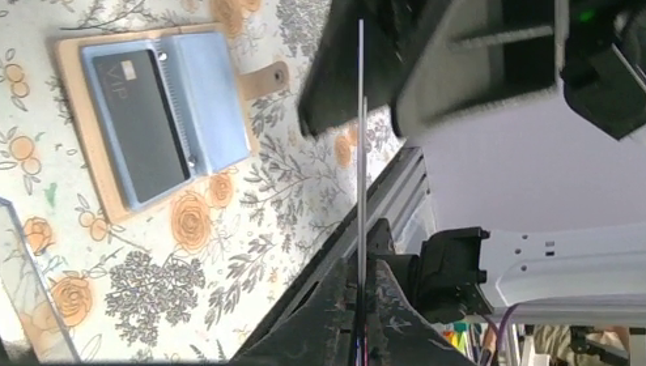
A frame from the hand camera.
From the viewpoint of this photo, pixel column 428, row 17 is 6.6 inches away.
Judging by eye, pixel column 52, row 348 is 9.7 inches from the camera.
Between pixel column 17, row 301 and pixel column 173, row 281, the nearer to the camera turns out to be pixel column 17, row 301.
Looking at pixel column 237, row 337 and pixel column 587, row 161, what sits nearer the lens is pixel column 237, row 337.
The 3D distance between pixel column 17, row 301 and pixel column 428, row 17 comes to 7.6 inches.
In this image, the depth of pixel column 126, row 320 is roughly 13.2 inches.
Pixel column 126, row 320 and pixel column 587, row 161 sit about 26.9 inches from each other.
